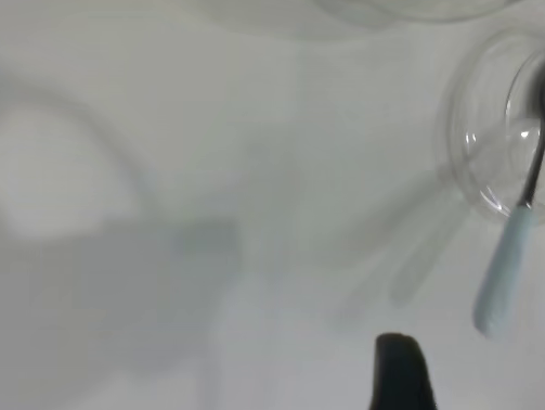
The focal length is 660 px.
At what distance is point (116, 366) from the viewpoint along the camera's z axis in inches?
8.80

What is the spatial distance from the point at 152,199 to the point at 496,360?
0.188 meters

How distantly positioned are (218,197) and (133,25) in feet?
0.205

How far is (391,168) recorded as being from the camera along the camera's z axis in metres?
0.271

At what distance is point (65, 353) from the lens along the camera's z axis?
215mm

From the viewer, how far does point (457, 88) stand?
28.5 centimetres

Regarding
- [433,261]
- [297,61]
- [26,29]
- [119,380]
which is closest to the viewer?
[26,29]

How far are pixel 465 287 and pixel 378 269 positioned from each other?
0.169 ft

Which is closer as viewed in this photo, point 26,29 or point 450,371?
point 26,29

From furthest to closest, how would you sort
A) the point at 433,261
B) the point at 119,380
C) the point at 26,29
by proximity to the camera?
the point at 433,261
the point at 119,380
the point at 26,29

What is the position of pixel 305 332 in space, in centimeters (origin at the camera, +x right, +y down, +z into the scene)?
(1.3, 5.0, 25.8)

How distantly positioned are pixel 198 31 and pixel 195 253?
7.5 centimetres

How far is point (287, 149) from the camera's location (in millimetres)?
246

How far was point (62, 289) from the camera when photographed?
0.212m

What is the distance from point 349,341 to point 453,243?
6.6 centimetres

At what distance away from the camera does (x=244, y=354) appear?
246mm

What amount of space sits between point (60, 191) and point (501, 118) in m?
0.194

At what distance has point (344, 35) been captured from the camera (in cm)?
25.4

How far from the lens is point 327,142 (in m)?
0.255

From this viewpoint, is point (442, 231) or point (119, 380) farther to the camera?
point (442, 231)

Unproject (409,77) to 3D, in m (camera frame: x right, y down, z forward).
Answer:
(0.056, -0.052, 0.271)

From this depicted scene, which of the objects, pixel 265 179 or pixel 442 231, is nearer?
pixel 265 179

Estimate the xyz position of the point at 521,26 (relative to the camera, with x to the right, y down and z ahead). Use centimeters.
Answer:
(11.3, -8.1, 30.1)
